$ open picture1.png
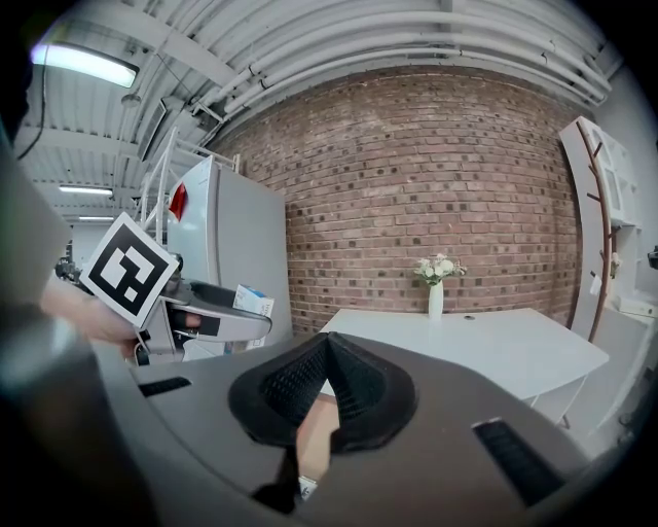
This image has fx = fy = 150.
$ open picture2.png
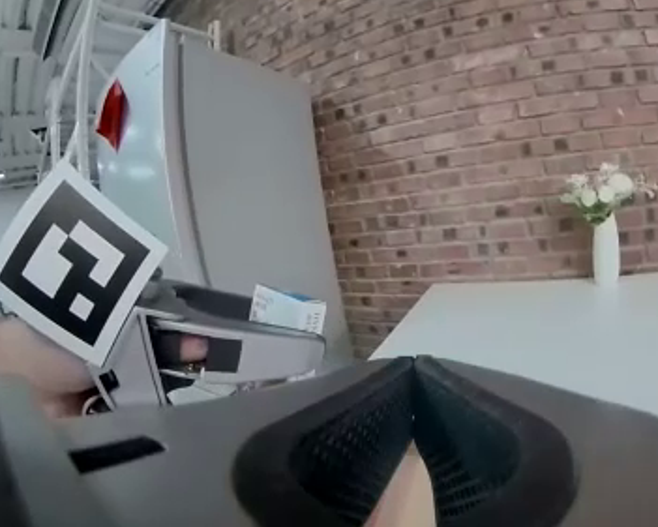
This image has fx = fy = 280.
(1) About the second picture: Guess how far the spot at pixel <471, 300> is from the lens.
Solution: 71.2 centimetres from the camera.
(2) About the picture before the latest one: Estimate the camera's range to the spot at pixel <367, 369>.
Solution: Maybe 6.6 centimetres.
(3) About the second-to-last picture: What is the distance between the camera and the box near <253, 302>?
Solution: The depth is 17.1 centimetres.
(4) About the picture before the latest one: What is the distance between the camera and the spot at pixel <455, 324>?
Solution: Depth: 59.5 centimetres.
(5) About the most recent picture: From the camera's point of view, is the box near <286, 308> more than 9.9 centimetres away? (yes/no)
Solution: yes
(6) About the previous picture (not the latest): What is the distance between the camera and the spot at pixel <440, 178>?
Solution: Looks like 68.8 centimetres.
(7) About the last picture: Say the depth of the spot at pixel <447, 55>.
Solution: That's 66.4 centimetres.
